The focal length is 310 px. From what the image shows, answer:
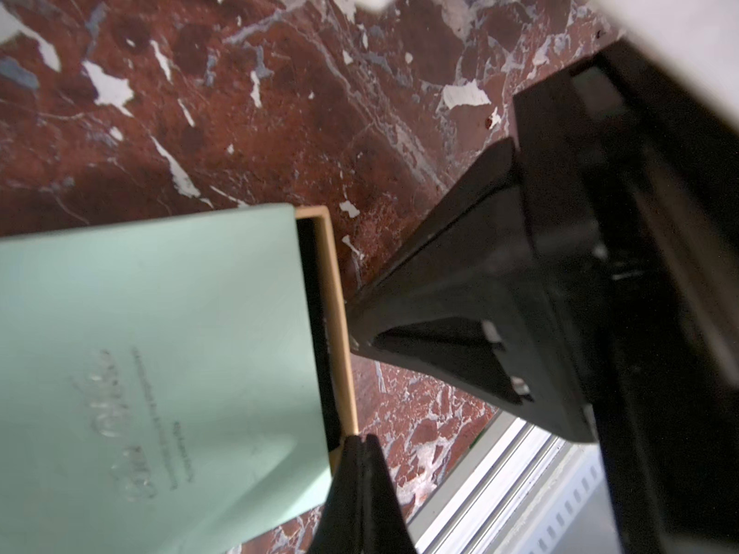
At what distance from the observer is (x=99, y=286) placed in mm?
67

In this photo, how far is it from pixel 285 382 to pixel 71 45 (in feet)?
0.35

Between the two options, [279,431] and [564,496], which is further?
[564,496]

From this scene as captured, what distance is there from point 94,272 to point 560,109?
110 millimetres

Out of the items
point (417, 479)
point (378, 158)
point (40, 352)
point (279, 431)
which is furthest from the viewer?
point (417, 479)

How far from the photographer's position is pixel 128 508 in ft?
0.25

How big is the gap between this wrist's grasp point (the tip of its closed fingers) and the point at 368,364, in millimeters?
50

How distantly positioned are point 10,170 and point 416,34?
142mm

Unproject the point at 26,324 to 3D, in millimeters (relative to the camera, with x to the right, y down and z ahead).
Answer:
(-71, 9, 63)

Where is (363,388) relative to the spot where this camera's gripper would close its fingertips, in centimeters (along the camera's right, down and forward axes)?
(-0.1, -0.2, 5.0)

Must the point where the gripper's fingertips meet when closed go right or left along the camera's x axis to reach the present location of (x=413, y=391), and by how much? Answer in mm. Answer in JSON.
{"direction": "right", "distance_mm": 24}

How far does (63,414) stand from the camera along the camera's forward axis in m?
0.07

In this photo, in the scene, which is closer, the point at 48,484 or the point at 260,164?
the point at 48,484

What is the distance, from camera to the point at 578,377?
0.215 feet

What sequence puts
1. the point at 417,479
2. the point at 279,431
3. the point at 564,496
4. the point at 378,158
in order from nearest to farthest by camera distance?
the point at 279,431, the point at 378,158, the point at 417,479, the point at 564,496

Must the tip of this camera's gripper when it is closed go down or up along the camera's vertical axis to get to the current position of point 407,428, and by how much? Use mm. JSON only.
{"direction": "down", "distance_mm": 23}

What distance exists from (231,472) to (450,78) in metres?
0.16

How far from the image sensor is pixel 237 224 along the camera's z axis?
0.08m

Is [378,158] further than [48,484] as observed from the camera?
Yes

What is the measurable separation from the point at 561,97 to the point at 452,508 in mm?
205

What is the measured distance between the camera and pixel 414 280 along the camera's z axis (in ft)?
0.25

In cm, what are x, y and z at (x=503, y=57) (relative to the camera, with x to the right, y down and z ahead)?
(6.3, -9.7, 14.8)

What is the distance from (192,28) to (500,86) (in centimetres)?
13.1

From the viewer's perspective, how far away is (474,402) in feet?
0.59

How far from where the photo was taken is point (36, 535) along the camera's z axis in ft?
0.23

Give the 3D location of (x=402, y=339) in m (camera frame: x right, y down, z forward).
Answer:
(0.011, 0.021, 0.110)

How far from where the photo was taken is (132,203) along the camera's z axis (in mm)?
96
